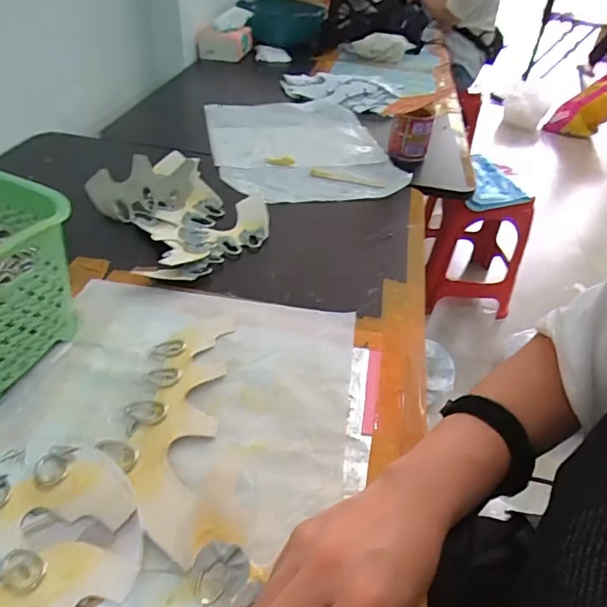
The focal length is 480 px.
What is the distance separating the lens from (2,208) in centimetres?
42.1

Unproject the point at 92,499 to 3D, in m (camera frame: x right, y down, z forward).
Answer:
(-0.136, 0.126, 0.311)

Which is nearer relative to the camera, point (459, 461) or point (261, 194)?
point (459, 461)

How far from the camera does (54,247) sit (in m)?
0.37

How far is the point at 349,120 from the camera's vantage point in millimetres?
894

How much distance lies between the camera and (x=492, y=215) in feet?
4.75

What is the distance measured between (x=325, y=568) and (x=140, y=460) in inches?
6.37

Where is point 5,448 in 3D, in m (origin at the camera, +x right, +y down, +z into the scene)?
(-0.209, 0.102, 0.341)

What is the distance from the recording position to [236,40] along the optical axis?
3.719ft

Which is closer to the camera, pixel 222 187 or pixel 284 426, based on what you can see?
pixel 284 426

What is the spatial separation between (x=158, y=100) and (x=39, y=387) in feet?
1.89

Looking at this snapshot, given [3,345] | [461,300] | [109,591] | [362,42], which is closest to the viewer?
[109,591]

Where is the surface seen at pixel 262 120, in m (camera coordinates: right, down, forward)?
(-0.073, -0.328, 0.860)

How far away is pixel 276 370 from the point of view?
1.361 feet

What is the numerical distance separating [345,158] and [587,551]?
650 millimetres

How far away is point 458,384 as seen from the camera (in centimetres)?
150.9

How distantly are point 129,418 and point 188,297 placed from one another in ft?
0.50

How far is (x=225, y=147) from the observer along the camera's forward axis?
0.74m

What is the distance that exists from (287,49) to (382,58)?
271 mm

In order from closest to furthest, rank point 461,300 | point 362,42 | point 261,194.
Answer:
point 261,194
point 362,42
point 461,300

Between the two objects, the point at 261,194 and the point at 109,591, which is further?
the point at 261,194

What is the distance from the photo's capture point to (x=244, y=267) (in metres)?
0.53
